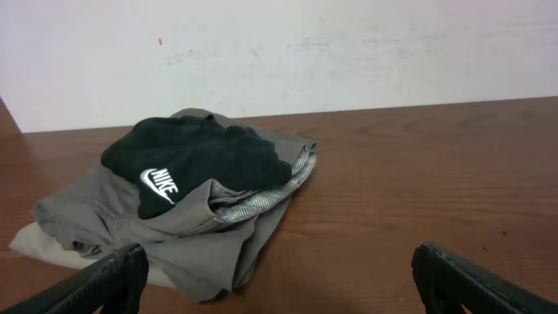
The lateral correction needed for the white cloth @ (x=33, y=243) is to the left.
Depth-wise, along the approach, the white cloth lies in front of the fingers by 0.158 m.
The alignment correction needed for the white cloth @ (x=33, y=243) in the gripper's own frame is 0.266 m to the left and 0.144 m down.
